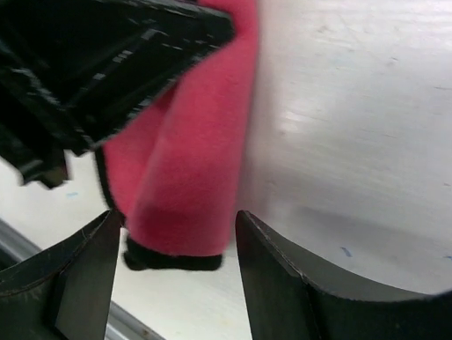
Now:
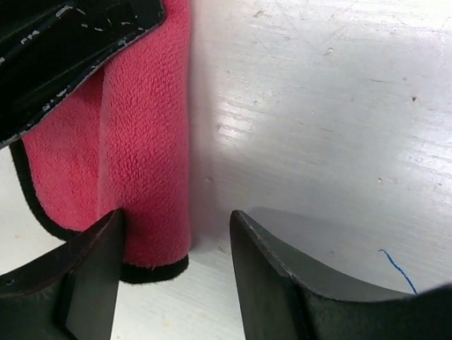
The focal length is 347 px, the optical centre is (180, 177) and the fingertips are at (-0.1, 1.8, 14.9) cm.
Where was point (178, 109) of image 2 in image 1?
[236, 116]
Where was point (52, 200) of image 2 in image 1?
[123, 195]
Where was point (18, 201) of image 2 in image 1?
[92, 200]
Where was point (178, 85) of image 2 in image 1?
[240, 95]
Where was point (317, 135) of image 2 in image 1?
[379, 141]
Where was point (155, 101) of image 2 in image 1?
[216, 109]
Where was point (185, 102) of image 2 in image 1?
[246, 110]
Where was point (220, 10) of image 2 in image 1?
[286, 26]
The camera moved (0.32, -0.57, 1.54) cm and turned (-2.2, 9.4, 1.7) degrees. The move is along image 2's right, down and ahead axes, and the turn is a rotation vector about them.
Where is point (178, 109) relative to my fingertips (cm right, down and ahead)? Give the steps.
In image 1: (236, 116)
Lens distortion: small
With the camera's turn undone = (236, 116) rotated by (2.2, -9.4, -1.7) degrees = (177, 102)
Disparity in y = 102 - 109 = -7 px, too small to triangulate
Depth by eye ~ 14.1 cm
Right of the camera = (x - centre x) * depth / focal length = (178 - 180) * 14.1 / 347 = -0.1 cm
Down from the camera = (y - centre y) * depth / focal length = (109 - 177) * 14.1 / 347 = -2.8 cm
From the fingertips = (right, down, depth) - fingertips = (-0.1, -2.8, 14.1) - (-0.1, 1.8, 14.9) = (0.0, -4.6, -0.8) cm
Is that point where the fingertips would close? no
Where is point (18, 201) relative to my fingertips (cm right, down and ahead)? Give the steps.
In image 1: (92, 200)
Lens distortion: small, but the point shifts too little to triangulate reliably
Depth by eye ~ 24.5 cm
Right of the camera ~ -11.6 cm
Down from the camera ~ 1.7 cm
From the fingertips = (right, down, depth) - fingertips = (-11.6, 1.7, 24.5) - (-0.1, 1.8, 14.9) = (-11.5, -0.1, 9.6) cm
Is that point where the fingertips would close? no
